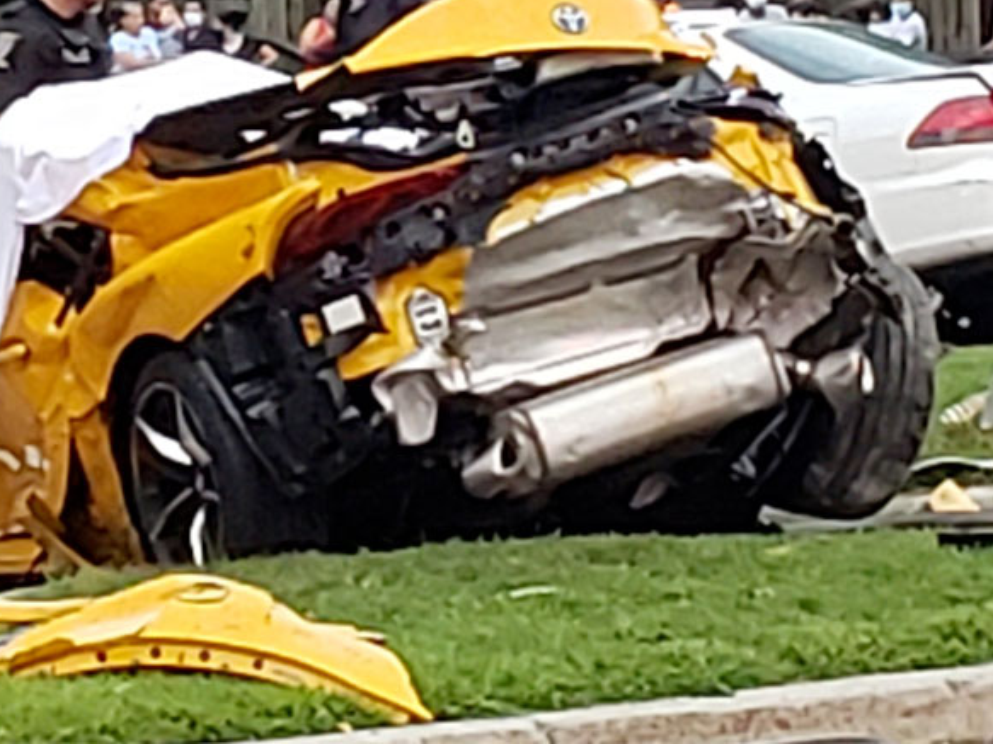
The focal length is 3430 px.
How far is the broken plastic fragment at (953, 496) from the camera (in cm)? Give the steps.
Edges: (927, 504), (980, 504)
Physical size ≈ 14.8 cm
Apparent size = 980 - 927 = 53 px
Depth = focal length · physical size / apparent size = 3430 · 14.8 / 53 = 957.8 cm
